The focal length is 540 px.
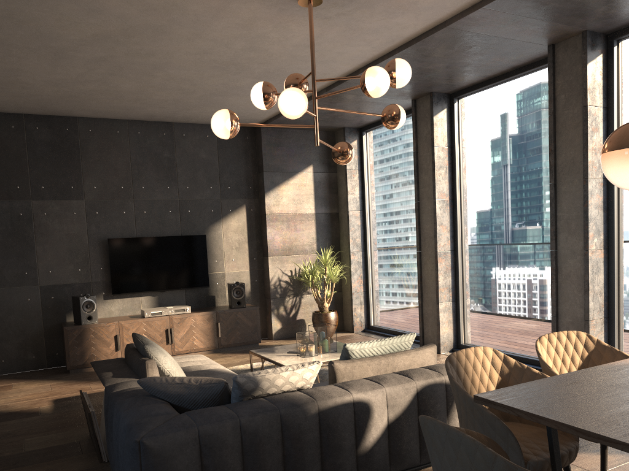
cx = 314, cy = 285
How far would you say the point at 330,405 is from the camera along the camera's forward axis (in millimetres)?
2808

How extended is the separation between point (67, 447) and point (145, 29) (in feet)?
10.4

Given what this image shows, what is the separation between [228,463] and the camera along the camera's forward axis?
254cm

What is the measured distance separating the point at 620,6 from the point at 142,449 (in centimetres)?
440

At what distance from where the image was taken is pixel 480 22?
4.16 metres

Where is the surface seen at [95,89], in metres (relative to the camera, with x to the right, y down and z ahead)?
(-2.25, -2.01, 5.58)

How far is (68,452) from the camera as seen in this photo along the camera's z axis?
381 centimetres

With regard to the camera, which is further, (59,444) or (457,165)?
(457,165)

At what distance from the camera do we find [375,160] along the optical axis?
773 cm

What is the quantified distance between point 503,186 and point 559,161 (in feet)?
3.07

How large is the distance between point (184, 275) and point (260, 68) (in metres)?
3.12

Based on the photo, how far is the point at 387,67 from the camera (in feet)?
11.8

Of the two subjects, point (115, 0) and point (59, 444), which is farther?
point (59, 444)

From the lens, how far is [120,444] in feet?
8.71

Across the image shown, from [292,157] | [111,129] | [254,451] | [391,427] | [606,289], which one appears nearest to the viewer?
[254,451]

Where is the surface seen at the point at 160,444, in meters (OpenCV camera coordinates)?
(-0.68, 0.71, 2.39)

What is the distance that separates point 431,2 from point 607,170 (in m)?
2.61

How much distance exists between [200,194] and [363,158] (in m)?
2.40

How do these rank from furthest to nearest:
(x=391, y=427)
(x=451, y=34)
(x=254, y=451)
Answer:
(x=451, y=34) > (x=391, y=427) > (x=254, y=451)

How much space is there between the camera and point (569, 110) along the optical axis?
184 inches

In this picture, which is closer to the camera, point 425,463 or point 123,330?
point 425,463

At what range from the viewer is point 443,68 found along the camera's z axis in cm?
528

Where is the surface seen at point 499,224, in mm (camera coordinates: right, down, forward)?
(1980, -653, 5801)
